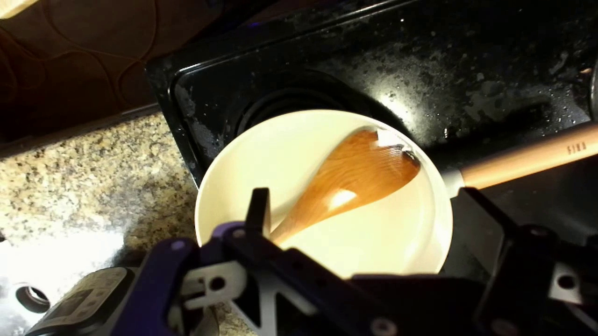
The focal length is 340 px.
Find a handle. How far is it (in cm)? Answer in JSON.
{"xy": [572, 145], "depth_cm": 33.8}
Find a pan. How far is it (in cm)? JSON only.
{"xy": [387, 237], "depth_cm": 43.9}
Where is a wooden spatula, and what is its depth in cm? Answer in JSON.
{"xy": [368, 168], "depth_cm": 38.6}
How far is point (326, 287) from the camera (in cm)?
8.4
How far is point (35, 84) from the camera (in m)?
1.368
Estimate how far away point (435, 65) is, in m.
0.375
